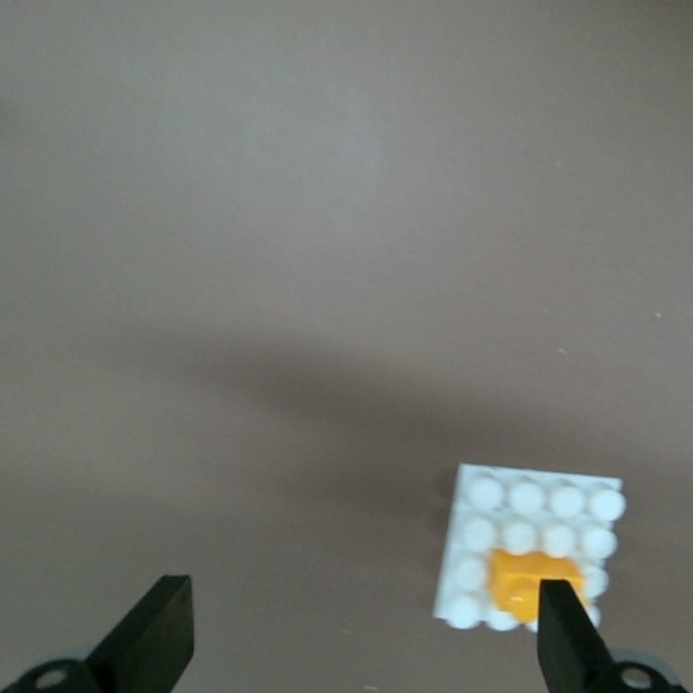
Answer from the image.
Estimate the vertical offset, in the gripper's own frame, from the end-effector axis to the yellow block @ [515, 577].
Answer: Down 117 mm.
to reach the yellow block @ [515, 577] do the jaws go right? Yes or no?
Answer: yes
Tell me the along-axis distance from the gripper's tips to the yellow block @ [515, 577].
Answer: 262 mm.
